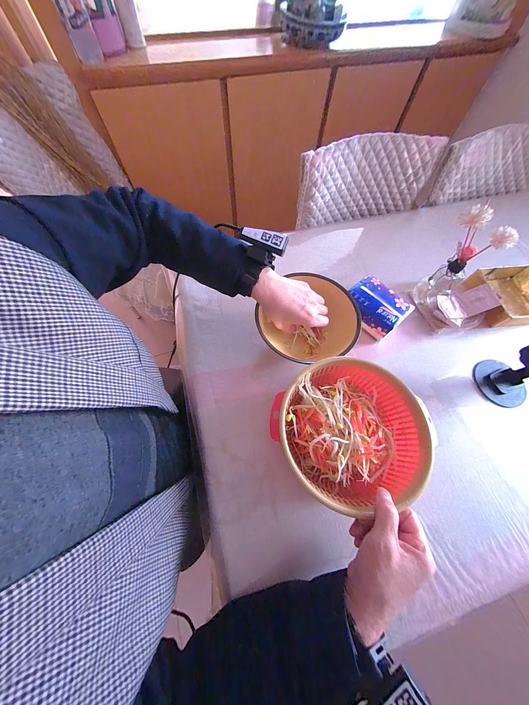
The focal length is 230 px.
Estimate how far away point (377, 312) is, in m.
0.451
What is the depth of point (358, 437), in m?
0.317
